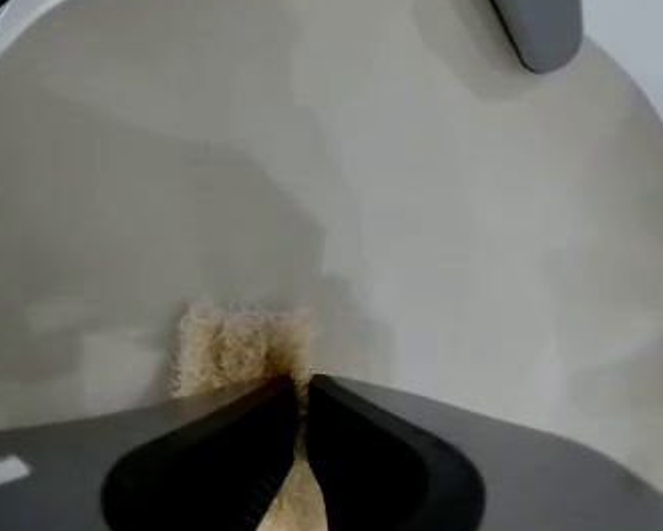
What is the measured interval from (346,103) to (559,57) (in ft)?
0.288

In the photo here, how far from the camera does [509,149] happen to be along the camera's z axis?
4.57 inches

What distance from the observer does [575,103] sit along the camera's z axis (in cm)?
10.7

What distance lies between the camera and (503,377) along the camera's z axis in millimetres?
142

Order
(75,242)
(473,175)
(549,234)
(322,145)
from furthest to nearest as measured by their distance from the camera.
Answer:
(549,234) → (473,175) → (322,145) → (75,242)

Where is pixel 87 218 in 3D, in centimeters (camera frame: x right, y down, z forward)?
(-6.3, -1.1, 6.5)

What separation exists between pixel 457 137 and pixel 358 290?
6.8 centimetres

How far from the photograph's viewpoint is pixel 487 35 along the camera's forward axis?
0.323 ft

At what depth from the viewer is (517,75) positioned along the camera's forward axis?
107 mm

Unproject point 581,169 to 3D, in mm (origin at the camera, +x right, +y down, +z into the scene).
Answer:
(126, -44, 124)

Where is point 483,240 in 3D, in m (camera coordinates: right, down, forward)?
(0.062, -0.009, 0.118)

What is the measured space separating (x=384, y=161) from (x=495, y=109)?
0.060 m

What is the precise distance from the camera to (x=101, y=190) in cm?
6.5

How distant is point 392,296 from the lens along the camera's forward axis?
11.0cm

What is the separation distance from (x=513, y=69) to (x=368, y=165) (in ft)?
0.281

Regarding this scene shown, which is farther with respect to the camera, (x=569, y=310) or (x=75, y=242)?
(x=569, y=310)

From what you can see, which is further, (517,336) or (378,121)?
(517,336)

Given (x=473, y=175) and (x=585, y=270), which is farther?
(x=585, y=270)

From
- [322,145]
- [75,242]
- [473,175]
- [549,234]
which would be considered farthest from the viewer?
[549,234]

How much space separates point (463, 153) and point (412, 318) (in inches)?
2.58

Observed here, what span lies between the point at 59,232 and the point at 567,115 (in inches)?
7.76

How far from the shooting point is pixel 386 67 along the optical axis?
3.56 inches

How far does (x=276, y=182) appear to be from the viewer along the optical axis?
0.086 meters
